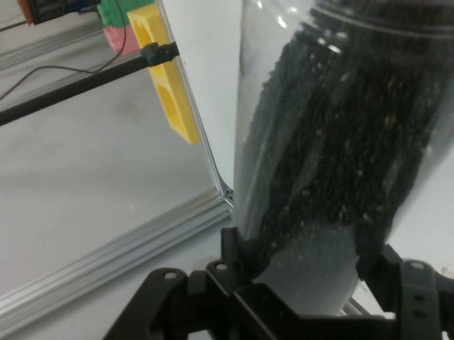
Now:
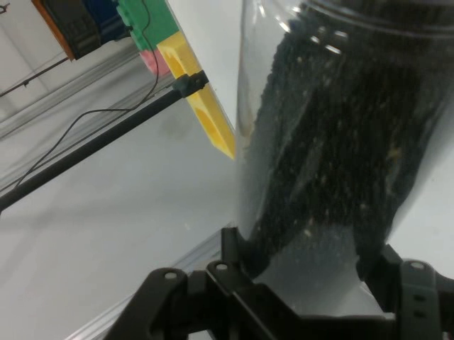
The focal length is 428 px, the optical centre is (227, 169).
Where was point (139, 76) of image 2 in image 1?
[99, 53]
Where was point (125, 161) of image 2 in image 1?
[74, 134]
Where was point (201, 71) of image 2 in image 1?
[173, 43]
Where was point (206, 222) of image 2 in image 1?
[151, 204]
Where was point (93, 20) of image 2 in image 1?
out of view
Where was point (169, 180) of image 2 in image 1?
[118, 159]
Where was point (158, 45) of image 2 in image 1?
[129, 13]
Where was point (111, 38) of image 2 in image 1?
[76, 9]
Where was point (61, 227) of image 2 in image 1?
out of view
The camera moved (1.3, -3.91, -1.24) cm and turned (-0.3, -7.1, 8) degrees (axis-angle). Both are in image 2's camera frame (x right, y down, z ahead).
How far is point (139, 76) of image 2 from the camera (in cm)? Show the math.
Match in image 1: (99, 53)
Lens distortion: small
With the camera's turn undone = (99, 53) rotated by (0.3, 7.1, -8) degrees = (140, 69)
Shift in y = 69 - 76 = -7 px, too small to triangulate
Estimated depth: about 251.1 cm
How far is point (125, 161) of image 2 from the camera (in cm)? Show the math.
Match in image 1: (74, 134)
Lens distortion: small
With the camera's turn undone = (74, 134) rotated by (0.3, 7.1, -8) degrees = (128, 150)
Shift in y = 150 - 161 = -11 px
Pixels from centre = 150 - 169 = -19 px
Depth = (focal length * move down - pixels from centre * move ahead) / shift = (428 * (-3.91) - (-19) * (-1.24)) / (-11) = (-1673.48 - 23.56) / (-11) = -1697.04 / (-11) = 154.3 cm
